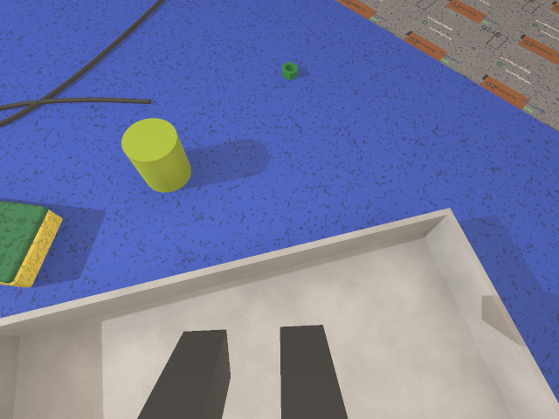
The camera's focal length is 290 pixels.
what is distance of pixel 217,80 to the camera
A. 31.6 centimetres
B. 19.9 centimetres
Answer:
A.
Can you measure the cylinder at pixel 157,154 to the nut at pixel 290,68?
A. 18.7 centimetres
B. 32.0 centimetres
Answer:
A.
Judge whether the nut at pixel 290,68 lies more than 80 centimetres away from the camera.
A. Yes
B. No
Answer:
B.
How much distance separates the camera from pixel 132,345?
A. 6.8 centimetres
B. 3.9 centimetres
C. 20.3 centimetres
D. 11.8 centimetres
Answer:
C.
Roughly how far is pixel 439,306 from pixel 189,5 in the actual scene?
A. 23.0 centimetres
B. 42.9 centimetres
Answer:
B.
